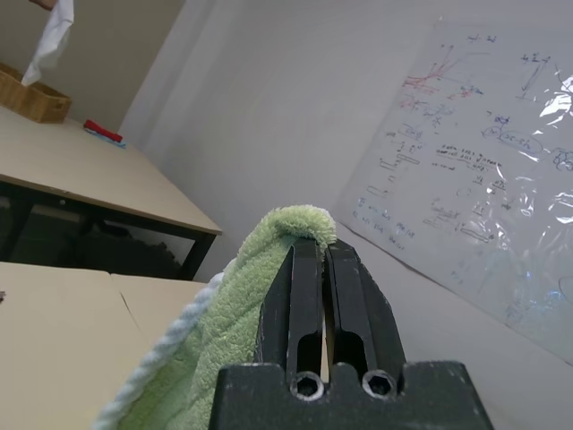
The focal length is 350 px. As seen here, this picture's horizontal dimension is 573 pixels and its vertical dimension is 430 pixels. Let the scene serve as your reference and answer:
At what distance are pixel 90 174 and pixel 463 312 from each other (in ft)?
4.291

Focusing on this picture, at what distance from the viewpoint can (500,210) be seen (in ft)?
3.322

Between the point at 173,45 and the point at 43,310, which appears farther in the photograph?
the point at 173,45

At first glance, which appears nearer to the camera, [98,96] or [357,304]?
[357,304]

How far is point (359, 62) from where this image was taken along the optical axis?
4.647 ft

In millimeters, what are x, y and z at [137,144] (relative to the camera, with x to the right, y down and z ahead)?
(-901, -443, 2180)

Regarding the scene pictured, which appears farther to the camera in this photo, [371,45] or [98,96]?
[98,96]

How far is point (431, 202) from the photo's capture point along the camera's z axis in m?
1.131

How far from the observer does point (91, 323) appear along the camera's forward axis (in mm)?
570

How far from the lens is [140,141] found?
2.180 metres

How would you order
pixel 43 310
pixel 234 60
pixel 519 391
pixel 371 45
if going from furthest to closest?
pixel 234 60, pixel 371 45, pixel 519 391, pixel 43 310

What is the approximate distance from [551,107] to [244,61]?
139.2 cm

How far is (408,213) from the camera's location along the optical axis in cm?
116.9

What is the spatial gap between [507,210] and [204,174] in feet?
4.523

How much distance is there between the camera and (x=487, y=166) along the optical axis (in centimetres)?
105.6

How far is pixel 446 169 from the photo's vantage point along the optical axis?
3.692 ft

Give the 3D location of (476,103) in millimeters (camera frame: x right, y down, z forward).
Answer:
(621, -359, 1113)

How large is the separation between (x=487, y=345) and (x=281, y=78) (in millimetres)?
1354

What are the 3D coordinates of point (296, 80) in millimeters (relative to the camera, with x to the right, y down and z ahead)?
(67, -620, 1603)

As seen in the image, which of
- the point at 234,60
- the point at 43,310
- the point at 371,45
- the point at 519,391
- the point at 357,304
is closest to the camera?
the point at 357,304

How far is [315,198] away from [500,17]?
0.860m

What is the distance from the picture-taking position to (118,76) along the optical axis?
6.944ft

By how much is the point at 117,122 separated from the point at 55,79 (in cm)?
40.0
